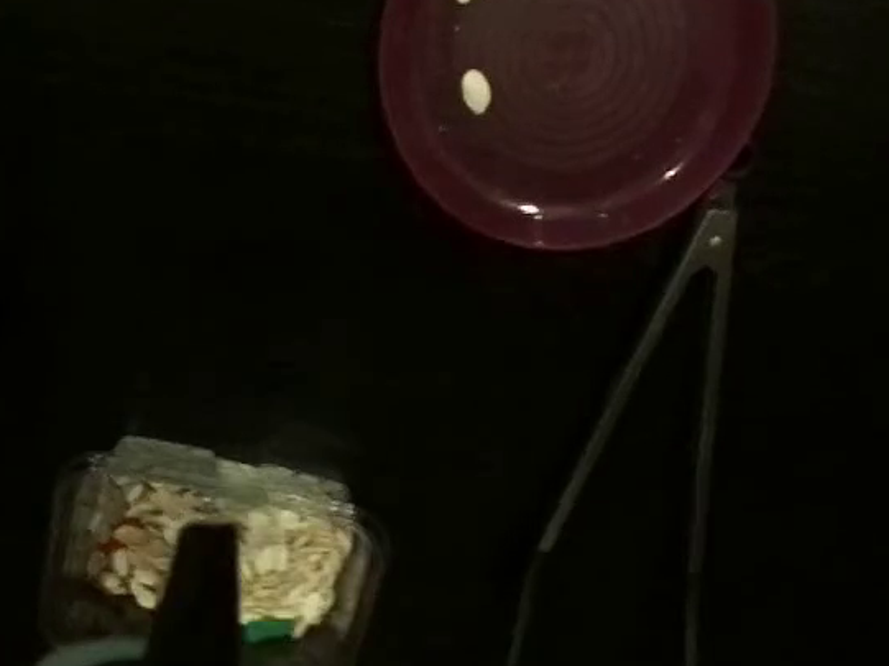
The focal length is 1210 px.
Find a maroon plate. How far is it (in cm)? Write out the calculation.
Pixel: (608, 28)
Edges: (380, 50), (773, 50)
Span in pixels = 773 − 380 = 393 px
Real span ≈ 18.3 cm
Depth = focal length × real span ÷ span in pixels = 1210 × 18.3 ÷ 393 = 56.3 cm
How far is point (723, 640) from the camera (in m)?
0.738
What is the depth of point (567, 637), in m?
0.743
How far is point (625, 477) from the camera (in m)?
0.689
